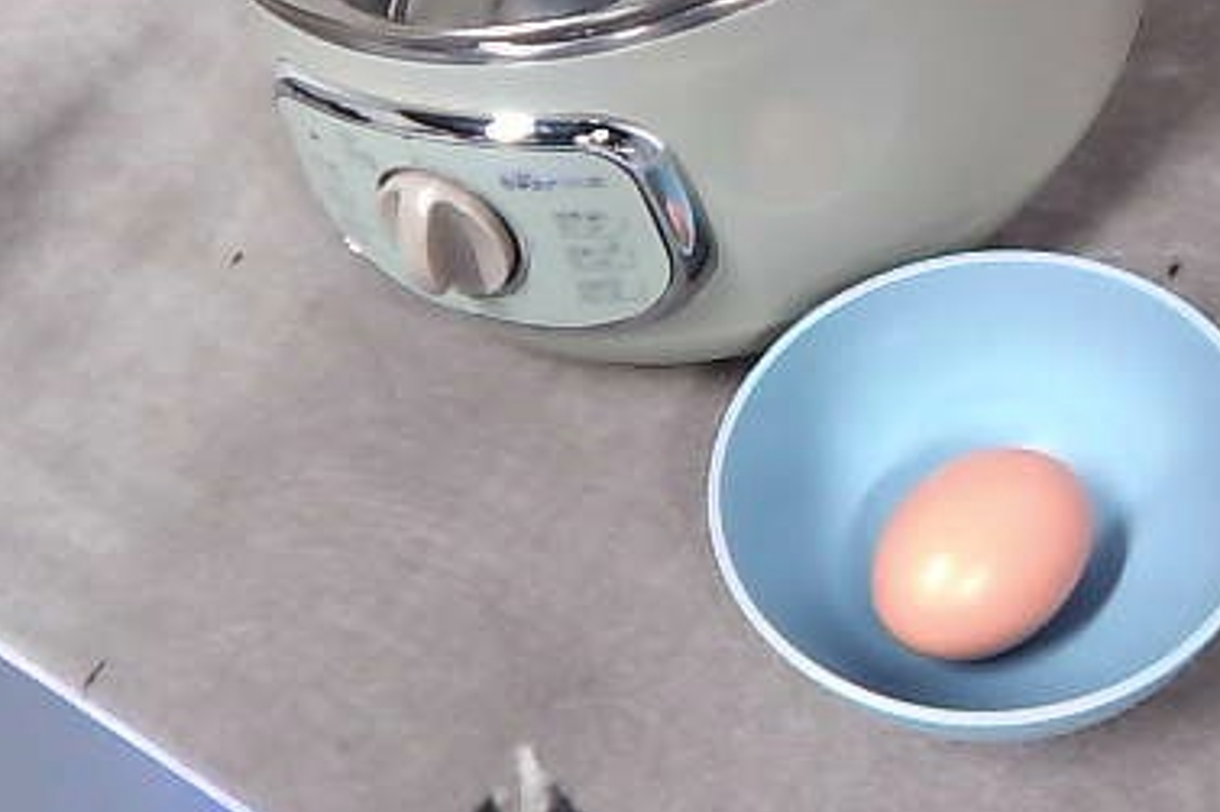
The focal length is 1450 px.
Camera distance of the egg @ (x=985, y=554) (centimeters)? About 33.2 centimeters
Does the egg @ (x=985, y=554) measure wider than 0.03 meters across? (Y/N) Y
